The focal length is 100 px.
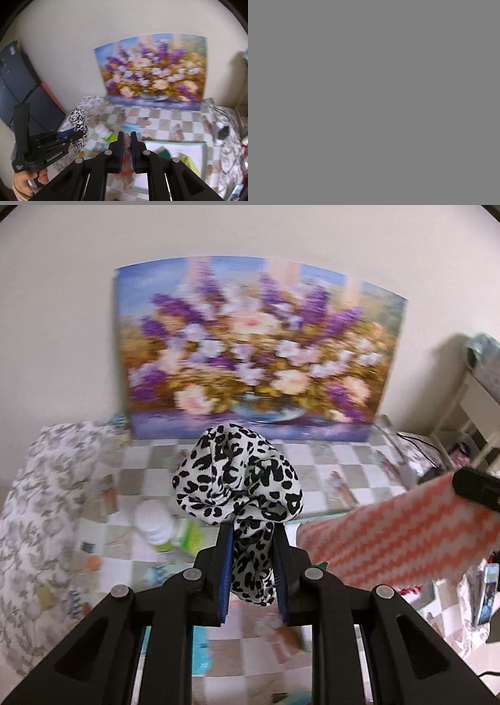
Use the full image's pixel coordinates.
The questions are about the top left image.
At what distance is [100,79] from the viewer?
0.678 m

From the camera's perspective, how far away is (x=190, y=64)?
0.324 meters

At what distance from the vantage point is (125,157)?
0.107 metres

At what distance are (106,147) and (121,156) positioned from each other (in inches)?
16.94

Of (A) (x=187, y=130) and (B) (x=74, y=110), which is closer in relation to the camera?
(B) (x=74, y=110)

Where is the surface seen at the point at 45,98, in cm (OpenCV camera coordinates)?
(-129.0, -16.2, 112.9)

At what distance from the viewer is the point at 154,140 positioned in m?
0.417

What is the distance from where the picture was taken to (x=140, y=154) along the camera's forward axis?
0.079 m

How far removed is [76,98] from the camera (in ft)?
3.431

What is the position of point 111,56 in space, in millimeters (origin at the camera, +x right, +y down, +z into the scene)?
(-77, -287, 466)

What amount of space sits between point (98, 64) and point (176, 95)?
1.724 ft

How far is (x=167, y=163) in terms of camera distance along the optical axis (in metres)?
0.070

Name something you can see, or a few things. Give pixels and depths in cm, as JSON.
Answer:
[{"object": "tray", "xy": [183, 143], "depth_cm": 33.5}]

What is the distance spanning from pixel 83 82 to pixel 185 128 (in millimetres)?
839

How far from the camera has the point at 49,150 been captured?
101 mm

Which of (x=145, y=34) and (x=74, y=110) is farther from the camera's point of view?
(x=145, y=34)

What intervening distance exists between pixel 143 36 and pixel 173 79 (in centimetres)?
24.9

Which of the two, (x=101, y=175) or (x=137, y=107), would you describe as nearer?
(x=101, y=175)
